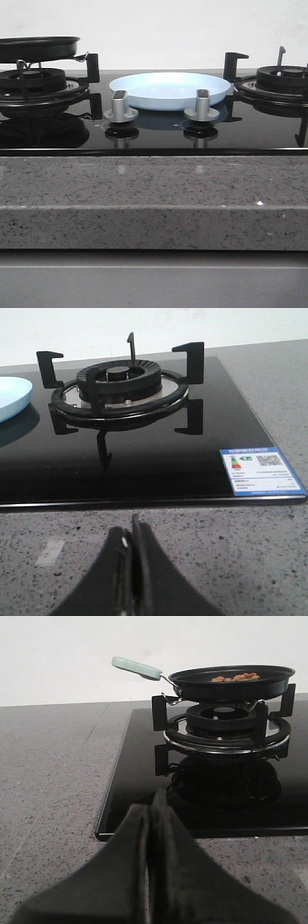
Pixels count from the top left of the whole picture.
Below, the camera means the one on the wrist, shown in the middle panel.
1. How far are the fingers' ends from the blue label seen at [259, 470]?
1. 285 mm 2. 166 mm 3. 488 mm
2
